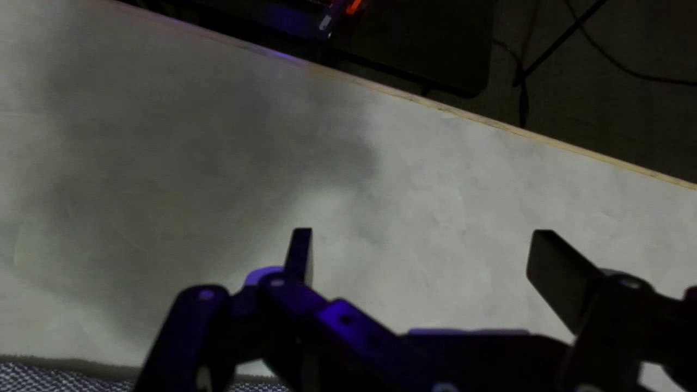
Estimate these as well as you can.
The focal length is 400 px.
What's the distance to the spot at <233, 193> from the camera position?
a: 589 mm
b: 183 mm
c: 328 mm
c
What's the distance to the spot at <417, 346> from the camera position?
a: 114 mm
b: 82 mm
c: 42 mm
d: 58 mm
b
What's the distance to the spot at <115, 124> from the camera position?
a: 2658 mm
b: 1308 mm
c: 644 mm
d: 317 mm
d
